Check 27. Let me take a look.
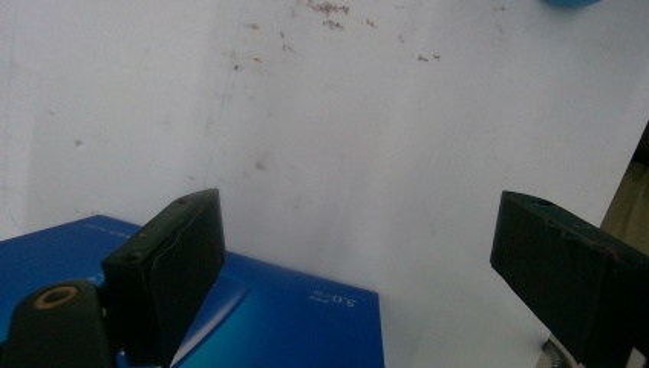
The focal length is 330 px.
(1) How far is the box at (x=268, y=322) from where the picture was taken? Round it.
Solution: ~20 cm
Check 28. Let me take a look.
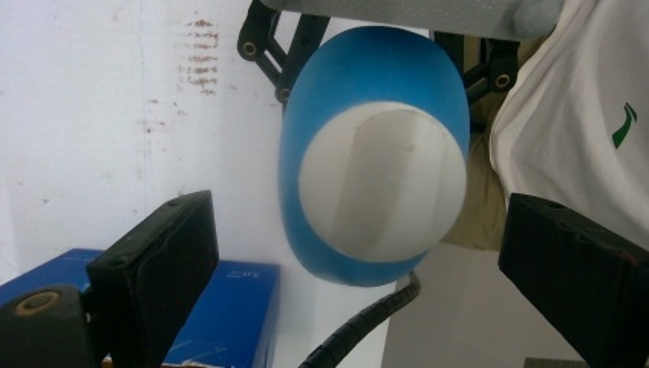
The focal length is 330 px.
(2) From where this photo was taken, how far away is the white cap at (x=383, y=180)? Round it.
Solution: ~7 cm
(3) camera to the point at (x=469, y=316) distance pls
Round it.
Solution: ~113 cm
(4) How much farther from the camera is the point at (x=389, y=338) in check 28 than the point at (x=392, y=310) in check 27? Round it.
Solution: 88 cm
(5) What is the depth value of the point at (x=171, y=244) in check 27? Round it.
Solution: ~7 cm
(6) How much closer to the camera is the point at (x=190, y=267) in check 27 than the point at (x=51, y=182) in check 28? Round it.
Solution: 29 cm
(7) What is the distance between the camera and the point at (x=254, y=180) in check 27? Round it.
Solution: ~26 cm
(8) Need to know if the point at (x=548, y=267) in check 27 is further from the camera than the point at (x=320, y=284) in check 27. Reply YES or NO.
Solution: NO
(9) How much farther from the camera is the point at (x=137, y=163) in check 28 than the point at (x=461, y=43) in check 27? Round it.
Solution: 13 cm
